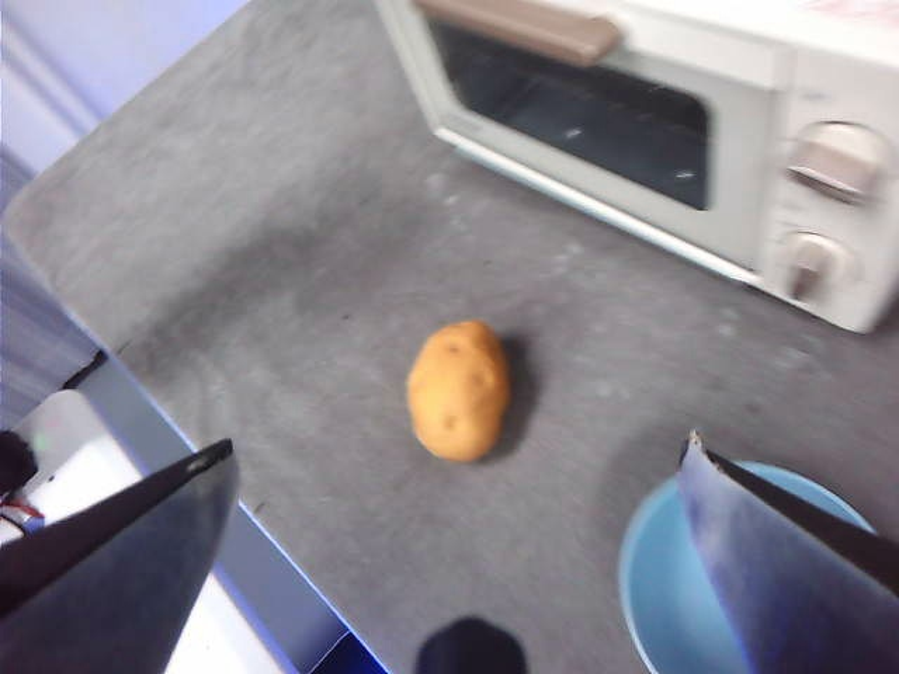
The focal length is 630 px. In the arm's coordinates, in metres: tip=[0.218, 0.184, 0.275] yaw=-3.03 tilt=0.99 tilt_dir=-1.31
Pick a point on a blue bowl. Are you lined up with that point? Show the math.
Blue bowl: pixel (681, 632)
Going straight down, the gripper lands at: (562, 655)
Offset right in the image ~ 0.036 m
Offset up in the image ~ -0.039 m, ignoring height (the point only appears above the landing spot because of the viewpoint)
Image right, in the arm's axes = (cos(yaw), sin(yaw)) = (cos(-3.03), sin(-3.03)) = (-0.994, -0.111)
Image up, in the arm's axes = (-sin(yaw), cos(yaw)) = (0.111, -0.994)
Move = offset right * image right + offset up * image up = 0.036 * (-0.994, -0.111) + (-0.039) * (0.111, -0.994) = (-0.040, 0.035) m
Target = tip + move = (0.218, 0.184) + (-0.040, 0.035) = (0.178, 0.219) m
Distance to move = sqrt((-0.040)**2 + 0.035**2) = 0.053 m
Lined up (within 0.02 m)? 0.053 >= 0.02, so no
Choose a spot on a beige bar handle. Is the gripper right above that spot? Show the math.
Beige bar handle: pixel (566, 35)
Going straight down, the gripper lands at: (562, 655)
Offset right in the image ~ 0.039 m
Offset up in the image ~ 0.240 m
Image right, in the arm's axes = (cos(yaw), sin(yaw)) = (cos(-3.03), sin(-3.03)) = (-0.994, -0.111)
Image up, in the arm's axes = (-sin(yaw), cos(yaw)) = (0.111, -0.994)
Move = offset right * image right + offset up * image up = 0.039 * (-0.994, -0.111) + 0.240 * (0.111, -0.994) = (-0.012, -0.243) m
Target = tip + move = (0.218, 0.184) + (-0.012, -0.243) = (0.206, -0.059) m
Distance to move = sqrt((-0.012)**2 + (-0.243)**2) = 0.243 m
Lined up (within 0.02 m)? 0.243 >= 0.02, so no
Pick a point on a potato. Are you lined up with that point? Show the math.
Potato: pixel (457, 385)
Going straight down, the gripper lands at: (562, 655)
Offset right in the image ~ -0.047 m
Offset up in the image ~ 0.140 m
Image right, in the arm's axes = (cos(yaw), sin(yaw)) = (cos(-3.03), sin(-3.03)) = (-0.994, -0.111)
Image up, in the arm's axes = (-sin(yaw), cos(yaw)) = (0.111, -0.994)
Move = offset right * image right + offset up * image up = -0.047 * (-0.994, -0.111) + 0.140 * (0.111, -0.994) = (0.062, -0.134) m
Target = tip + move = (0.218, 0.184) + (0.062, -0.134) = (0.280, 0.050) m
Distance to move = sqrt(0.062**2 + (-0.134)**2) = 0.148 m
Lined up (within 0.02 m)? 0.148 >= 0.02, so no
